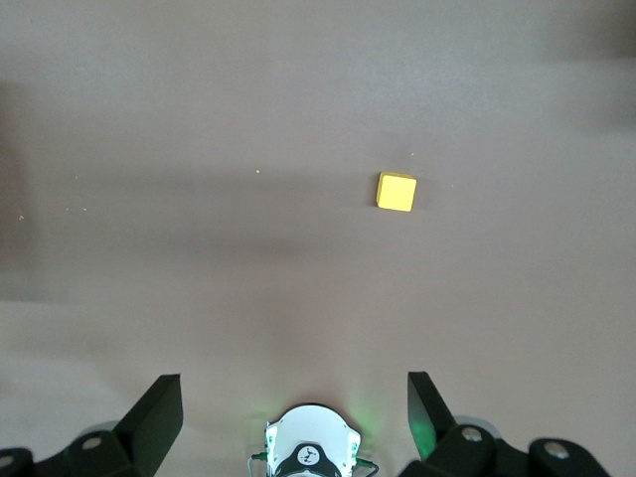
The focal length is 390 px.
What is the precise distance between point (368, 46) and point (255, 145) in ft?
0.73

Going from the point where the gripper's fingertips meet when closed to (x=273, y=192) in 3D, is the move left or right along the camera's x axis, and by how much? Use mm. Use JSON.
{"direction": "left", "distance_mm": 65}

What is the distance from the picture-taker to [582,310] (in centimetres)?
65.1

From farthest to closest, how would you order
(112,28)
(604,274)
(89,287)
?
1. (89,287)
2. (604,274)
3. (112,28)

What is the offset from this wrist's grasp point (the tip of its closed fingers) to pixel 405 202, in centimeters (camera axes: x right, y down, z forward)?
(13.7, -11.6, 40.6)

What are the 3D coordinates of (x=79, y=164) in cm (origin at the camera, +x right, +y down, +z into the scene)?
(-40.5, -12.7, 63.9)

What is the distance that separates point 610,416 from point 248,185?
0.78 metres

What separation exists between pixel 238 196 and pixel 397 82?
0.30m

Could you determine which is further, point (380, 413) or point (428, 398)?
point (380, 413)

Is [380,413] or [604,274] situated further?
[380,413]

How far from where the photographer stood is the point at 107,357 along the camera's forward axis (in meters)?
0.76

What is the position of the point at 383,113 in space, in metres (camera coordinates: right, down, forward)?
(0.095, -0.191, 0.580)

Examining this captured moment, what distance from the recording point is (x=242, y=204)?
2.096ft

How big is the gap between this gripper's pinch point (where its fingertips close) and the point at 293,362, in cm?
58.9

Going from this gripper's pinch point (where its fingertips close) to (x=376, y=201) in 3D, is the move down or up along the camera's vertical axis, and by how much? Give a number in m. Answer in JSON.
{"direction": "up", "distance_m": 0.122}

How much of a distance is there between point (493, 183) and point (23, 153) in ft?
2.54

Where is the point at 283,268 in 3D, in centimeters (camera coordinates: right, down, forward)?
(-6.4, 5.0, 66.9)

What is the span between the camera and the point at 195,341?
0.73 meters

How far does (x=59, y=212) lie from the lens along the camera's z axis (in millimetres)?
668

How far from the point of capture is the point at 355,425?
2.495 feet

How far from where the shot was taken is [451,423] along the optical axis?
11.4 centimetres

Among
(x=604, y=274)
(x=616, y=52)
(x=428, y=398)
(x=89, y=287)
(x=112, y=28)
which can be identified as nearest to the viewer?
(x=428, y=398)

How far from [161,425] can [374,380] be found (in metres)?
0.64

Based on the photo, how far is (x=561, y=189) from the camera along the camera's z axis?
23.34 inches

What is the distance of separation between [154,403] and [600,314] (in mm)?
752

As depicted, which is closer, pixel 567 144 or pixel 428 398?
pixel 428 398

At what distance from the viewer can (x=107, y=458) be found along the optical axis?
0.10 m
